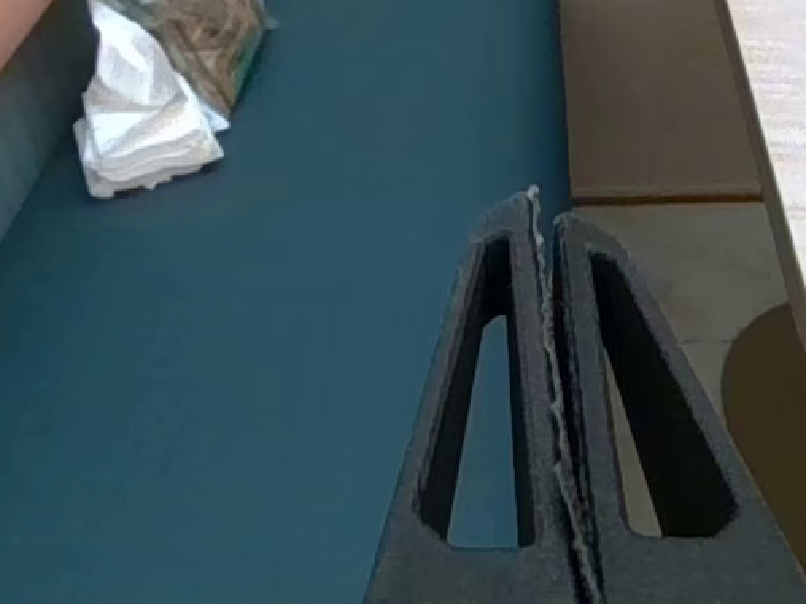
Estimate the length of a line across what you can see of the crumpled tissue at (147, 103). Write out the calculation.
True size ≈ 13.8 cm
Edges: (84, 96), (211, 112)
Size in pixels = √((211 - 84)² + (112 - 96)²) = 128 px
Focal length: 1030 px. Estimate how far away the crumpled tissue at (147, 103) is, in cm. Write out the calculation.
Depth = focal length × true size / size in pixels = 1030 × 13.8 / 128 = 111.0 cm
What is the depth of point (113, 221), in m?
1.006
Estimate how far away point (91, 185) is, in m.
1.036
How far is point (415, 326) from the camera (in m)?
0.858
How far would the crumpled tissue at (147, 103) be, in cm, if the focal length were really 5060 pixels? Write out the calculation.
Depth = focal length × true size / size in pixels = 5060 × 13.8 / 128 = 545.5 cm
